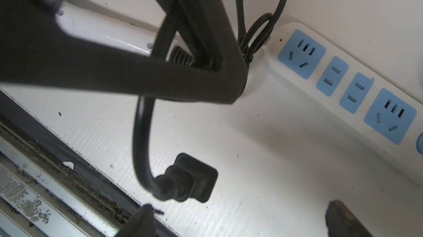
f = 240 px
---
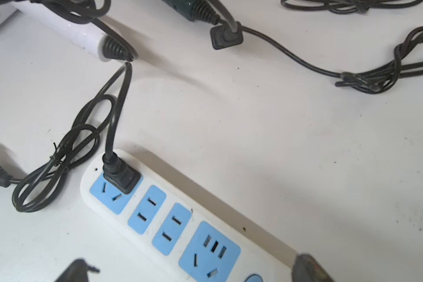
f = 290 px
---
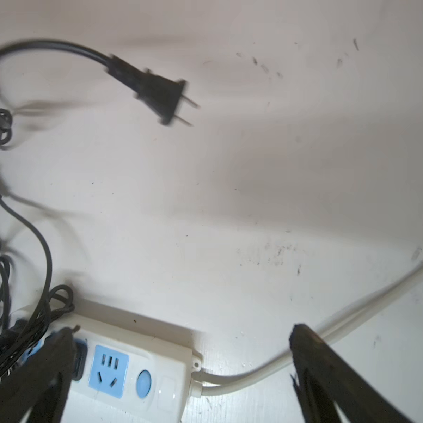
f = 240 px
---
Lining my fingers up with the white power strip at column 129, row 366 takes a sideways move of 0.04 m left.
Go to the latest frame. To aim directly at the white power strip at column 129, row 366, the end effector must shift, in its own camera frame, down.
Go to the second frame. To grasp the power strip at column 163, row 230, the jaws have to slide left.
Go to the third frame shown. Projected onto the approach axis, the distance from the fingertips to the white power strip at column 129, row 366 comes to 0.06 m.
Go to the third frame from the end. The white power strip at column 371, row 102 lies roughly 0.17 m from the fingertips.
